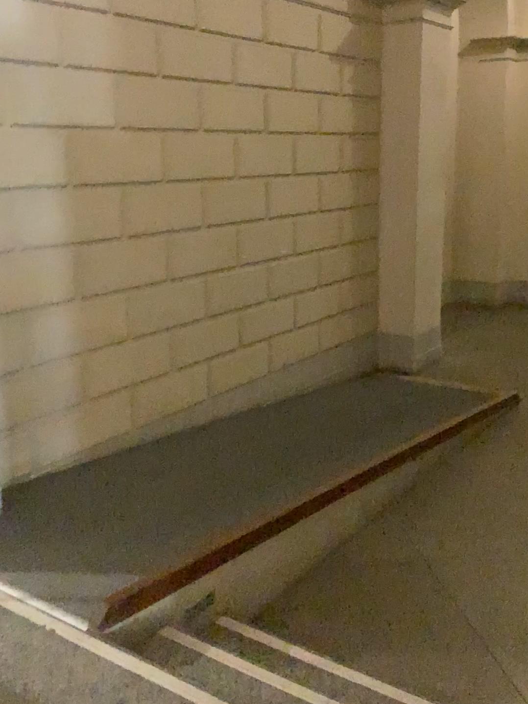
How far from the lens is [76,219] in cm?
390

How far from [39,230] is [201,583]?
1815 mm

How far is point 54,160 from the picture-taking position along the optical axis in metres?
3.74

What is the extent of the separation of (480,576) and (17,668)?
2086mm

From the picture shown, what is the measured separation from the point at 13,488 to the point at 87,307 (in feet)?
3.10

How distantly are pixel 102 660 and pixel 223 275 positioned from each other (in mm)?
2850

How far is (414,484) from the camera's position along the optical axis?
14.8ft

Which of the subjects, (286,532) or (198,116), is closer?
(286,532)

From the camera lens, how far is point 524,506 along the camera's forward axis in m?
4.26

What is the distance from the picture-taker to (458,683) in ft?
9.47

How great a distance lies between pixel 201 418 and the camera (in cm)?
495

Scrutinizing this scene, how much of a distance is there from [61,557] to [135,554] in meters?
0.28

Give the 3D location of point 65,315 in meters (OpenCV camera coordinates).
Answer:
(-0.99, -0.18, 3.93)

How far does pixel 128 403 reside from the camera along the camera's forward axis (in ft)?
14.4

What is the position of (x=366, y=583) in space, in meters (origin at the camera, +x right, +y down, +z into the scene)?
(0.46, 1.04, 3.57)

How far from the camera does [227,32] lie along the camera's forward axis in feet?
15.1

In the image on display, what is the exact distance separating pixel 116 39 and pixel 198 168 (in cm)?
88

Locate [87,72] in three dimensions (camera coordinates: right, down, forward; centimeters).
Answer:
(-87, -138, 383)

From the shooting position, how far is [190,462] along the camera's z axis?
4245 millimetres
